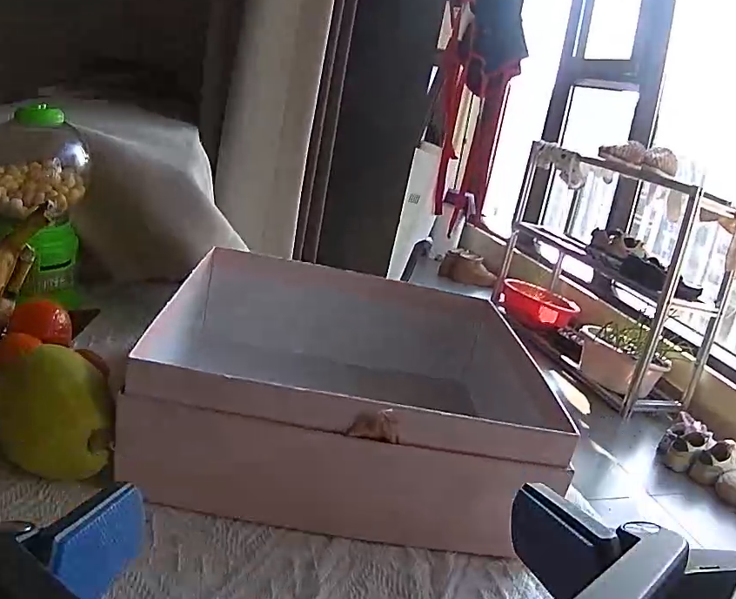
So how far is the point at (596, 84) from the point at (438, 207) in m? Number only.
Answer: 1.67
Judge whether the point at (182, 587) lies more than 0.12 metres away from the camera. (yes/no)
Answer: Yes
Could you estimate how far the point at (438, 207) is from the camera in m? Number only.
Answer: 1.57
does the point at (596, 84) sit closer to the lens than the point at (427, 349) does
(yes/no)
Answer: No
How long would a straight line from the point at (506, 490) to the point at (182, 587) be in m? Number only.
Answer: 0.14
